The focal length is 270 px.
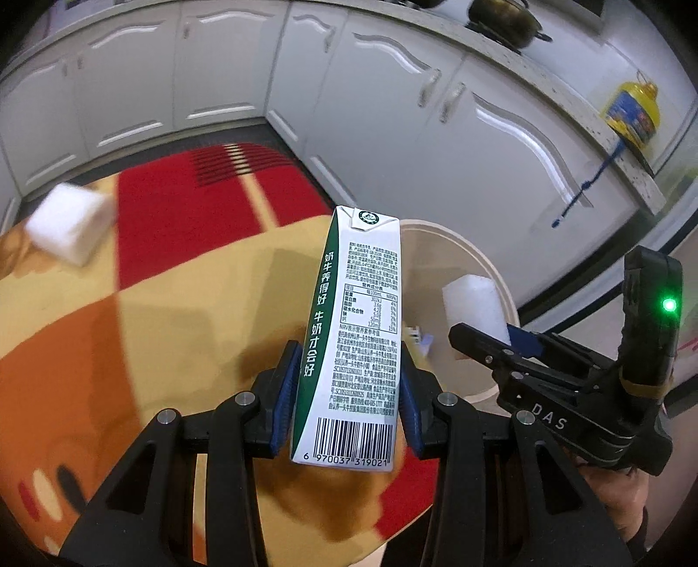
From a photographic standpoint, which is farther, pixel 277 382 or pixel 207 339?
pixel 207 339

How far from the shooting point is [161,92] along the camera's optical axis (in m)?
0.715

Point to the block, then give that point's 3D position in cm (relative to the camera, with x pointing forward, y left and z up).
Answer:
(473, 301), at (16.8, -8.8, -1.1)

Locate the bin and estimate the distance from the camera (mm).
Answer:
(441, 236), 399 mm

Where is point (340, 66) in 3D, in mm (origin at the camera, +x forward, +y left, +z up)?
(639, 14, 686)

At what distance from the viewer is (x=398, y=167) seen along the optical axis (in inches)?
25.41

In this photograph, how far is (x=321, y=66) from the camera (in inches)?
27.63

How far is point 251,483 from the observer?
49 millimetres

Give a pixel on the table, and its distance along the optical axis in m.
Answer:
(131, 314), 0.138 m

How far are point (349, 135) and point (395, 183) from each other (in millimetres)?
236

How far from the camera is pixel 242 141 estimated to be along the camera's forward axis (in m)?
1.085

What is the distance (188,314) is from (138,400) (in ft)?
0.221

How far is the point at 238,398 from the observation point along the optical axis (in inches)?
2.96

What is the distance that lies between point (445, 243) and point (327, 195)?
66.9cm

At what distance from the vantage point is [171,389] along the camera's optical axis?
0.127 m

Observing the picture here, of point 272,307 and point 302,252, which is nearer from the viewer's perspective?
point 272,307

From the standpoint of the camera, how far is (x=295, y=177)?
25.3cm

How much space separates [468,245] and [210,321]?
38.2 cm

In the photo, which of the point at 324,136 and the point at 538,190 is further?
the point at 324,136

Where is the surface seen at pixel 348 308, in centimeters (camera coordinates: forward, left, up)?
(10.3, -0.1, -0.9)
